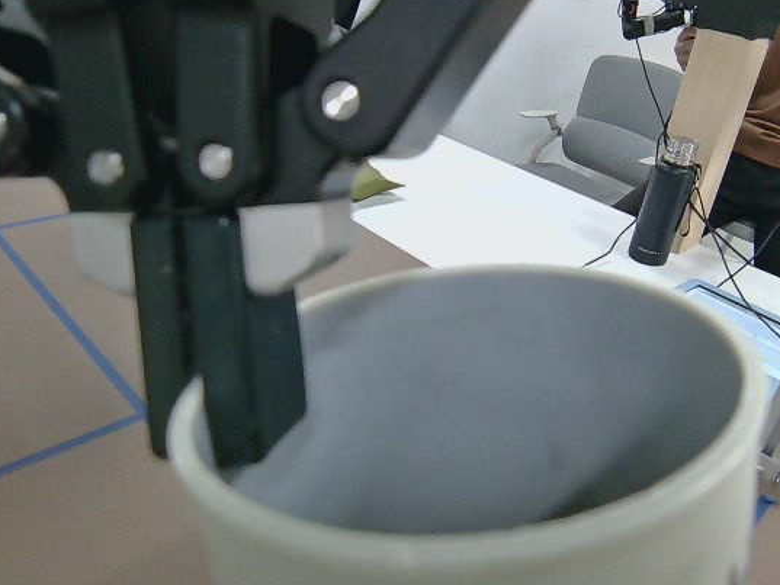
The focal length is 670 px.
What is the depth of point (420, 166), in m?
1.495
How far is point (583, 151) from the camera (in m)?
2.534
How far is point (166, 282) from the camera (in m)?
0.120
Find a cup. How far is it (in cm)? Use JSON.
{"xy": [523, 436], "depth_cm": 14.6}
